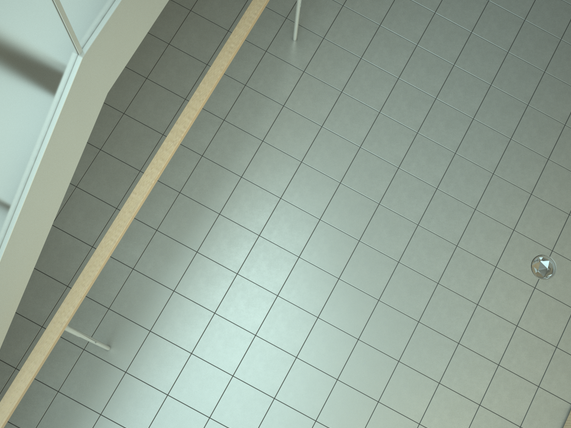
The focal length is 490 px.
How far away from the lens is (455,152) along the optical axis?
394 centimetres

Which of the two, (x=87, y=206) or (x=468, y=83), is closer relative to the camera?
(x=87, y=206)

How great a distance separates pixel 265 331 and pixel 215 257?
24.9 inches

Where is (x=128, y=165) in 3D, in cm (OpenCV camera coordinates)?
(-112, -32, 371)

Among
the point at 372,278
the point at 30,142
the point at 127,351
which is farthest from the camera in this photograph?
the point at 372,278

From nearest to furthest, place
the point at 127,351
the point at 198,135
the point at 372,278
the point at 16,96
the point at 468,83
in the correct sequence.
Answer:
the point at 16,96, the point at 127,351, the point at 372,278, the point at 198,135, the point at 468,83

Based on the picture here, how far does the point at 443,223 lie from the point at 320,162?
101 centimetres

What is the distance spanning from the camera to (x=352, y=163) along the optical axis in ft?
12.6

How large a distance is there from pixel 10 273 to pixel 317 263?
6.60 feet

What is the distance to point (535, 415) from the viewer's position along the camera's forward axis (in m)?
3.17

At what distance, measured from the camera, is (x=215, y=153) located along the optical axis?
3.80 m

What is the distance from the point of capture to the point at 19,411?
296 cm

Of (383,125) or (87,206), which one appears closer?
(87,206)

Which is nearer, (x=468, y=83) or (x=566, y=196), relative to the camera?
(x=566, y=196)

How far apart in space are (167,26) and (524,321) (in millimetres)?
3419

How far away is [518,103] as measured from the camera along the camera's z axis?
13.6ft

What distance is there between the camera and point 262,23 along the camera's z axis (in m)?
4.24

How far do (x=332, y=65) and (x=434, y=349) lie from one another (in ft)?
7.45

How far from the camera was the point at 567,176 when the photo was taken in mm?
3923

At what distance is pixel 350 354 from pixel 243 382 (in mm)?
766

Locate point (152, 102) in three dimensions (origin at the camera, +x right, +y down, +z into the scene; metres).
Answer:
(-0.97, -0.77, 3.92)

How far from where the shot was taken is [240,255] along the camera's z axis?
11.5ft

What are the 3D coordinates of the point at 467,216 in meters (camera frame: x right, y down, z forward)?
(1.35, 0.03, 3.74)
